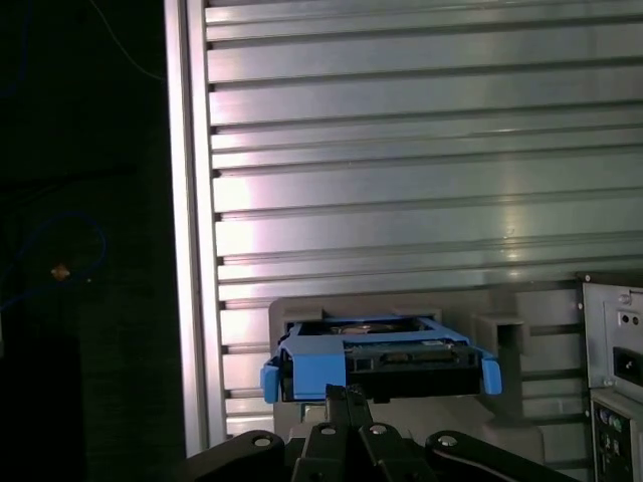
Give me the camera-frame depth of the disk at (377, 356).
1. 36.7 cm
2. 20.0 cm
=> 2. 20.0 cm
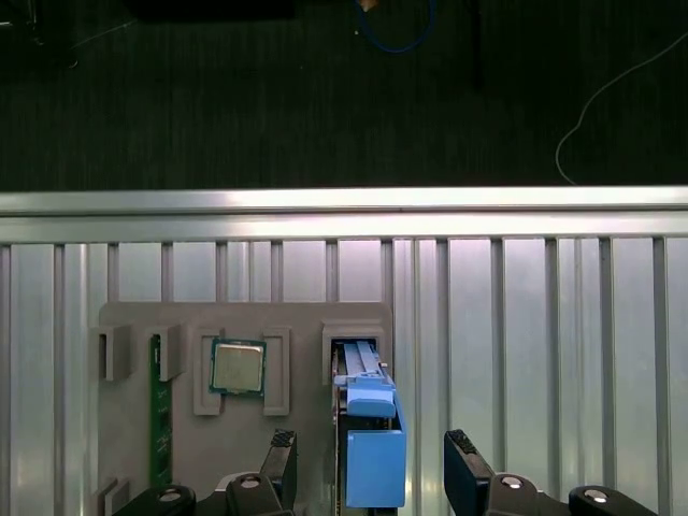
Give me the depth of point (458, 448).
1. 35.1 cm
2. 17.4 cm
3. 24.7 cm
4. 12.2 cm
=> 4. 12.2 cm
